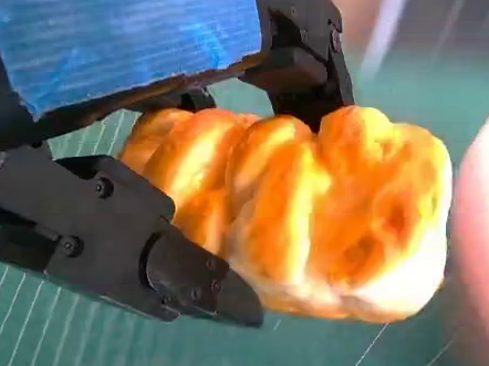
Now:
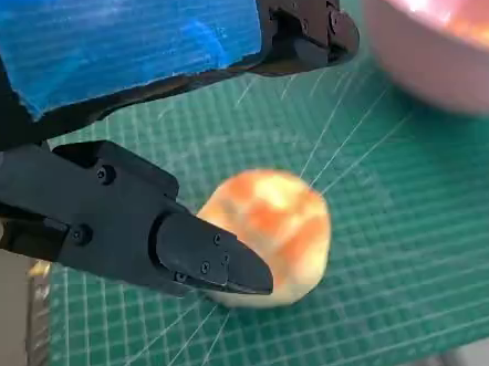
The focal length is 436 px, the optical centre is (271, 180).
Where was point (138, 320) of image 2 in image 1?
out of view
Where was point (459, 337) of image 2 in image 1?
out of view
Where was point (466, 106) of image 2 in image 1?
out of view
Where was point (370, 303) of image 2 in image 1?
out of view
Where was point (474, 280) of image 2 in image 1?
out of view
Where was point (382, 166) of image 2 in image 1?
out of view
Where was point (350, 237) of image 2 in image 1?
out of view
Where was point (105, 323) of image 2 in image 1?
out of view
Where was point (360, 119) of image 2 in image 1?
out of view
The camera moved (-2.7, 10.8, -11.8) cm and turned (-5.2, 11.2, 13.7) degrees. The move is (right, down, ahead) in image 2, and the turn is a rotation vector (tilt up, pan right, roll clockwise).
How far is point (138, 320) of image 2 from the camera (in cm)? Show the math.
Match in image 1: out of view, so can't triangulate
Estimated depth ≈ 23.0 cm
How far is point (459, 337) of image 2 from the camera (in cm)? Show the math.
Match in image 1: out of view, so can't triangulate
Estimated depth ≈ 24.1 cm
